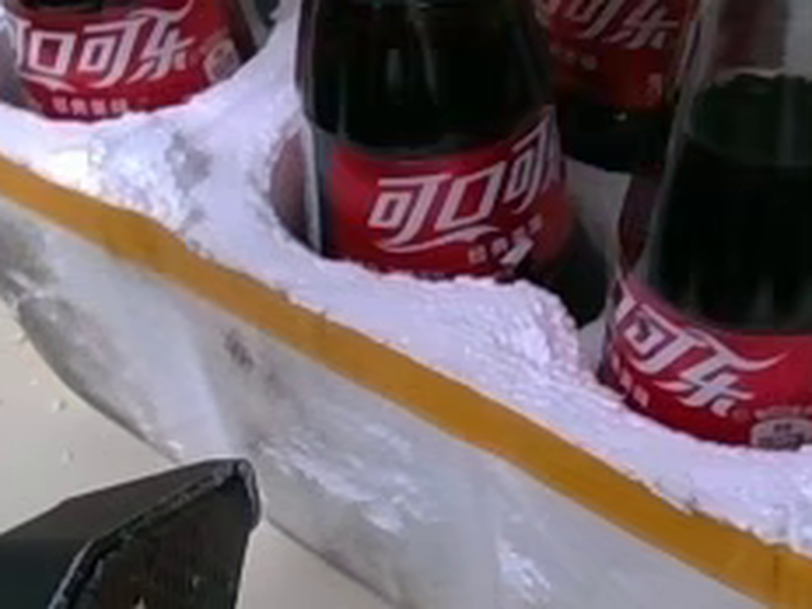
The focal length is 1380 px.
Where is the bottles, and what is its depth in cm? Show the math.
Pixel: (428, 127)
Edge pixels: (298, 41), (543, 36)
Span in the image = sqrt((543 - 298)^2 + (41 - 36)^2) = 245 px
Physical span: about 4.2 cm
Depth = focal length * physical span / span in the image = 1380 * 4.2 / 245 = 23.7 cm
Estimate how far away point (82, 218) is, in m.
0.27
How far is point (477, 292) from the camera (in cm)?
23.9
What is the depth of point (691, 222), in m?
0.20
